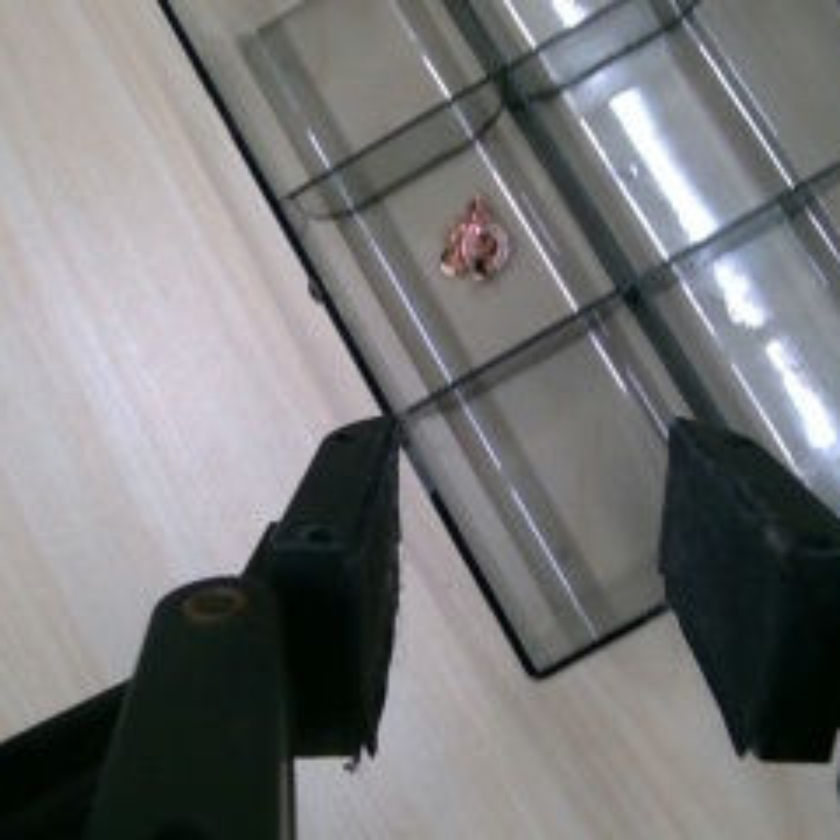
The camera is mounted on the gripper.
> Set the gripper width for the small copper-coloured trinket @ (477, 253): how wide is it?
The true width of the small copper-coloured trinket @ (477, 253) is 1.7 cm.
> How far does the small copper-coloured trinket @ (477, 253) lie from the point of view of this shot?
The estimated depth of the small copper-coloured trinket @ (477, 253) from the camera is 20.0 cm.
